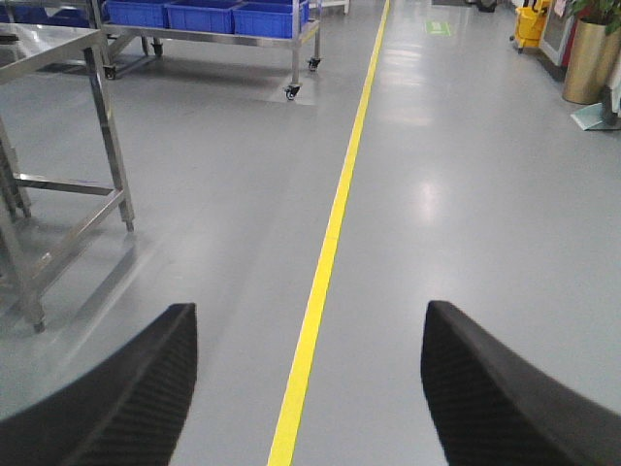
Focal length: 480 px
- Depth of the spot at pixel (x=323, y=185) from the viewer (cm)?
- about 230.8 centimetres
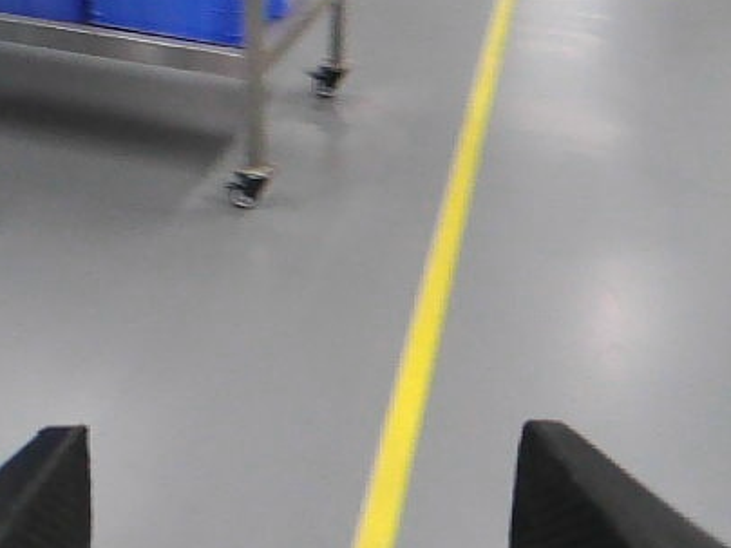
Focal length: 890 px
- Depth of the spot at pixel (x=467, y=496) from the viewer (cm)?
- about 147.1 centimetres
